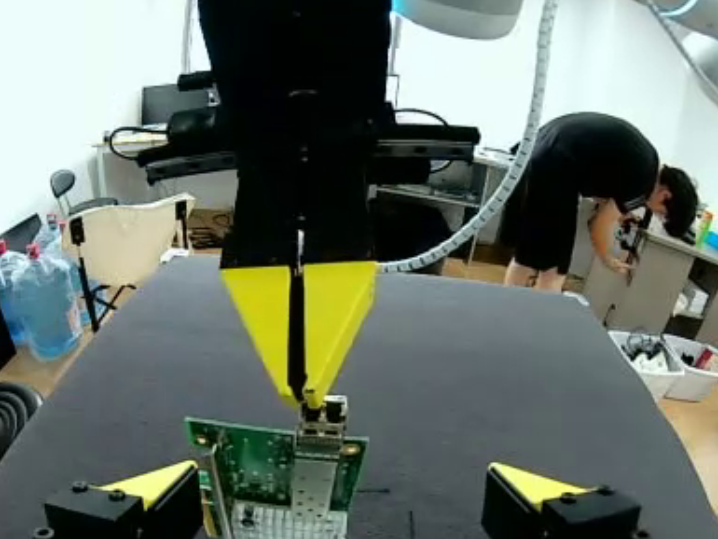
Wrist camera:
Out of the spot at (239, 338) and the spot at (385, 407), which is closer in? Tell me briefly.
The spot at (385, 407) is closer.
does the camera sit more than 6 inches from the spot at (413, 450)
yes
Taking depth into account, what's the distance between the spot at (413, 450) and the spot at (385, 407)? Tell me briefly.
Close to 2.1 inches.
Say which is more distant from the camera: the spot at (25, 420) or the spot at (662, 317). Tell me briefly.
Farther: the spot at (662, 317)
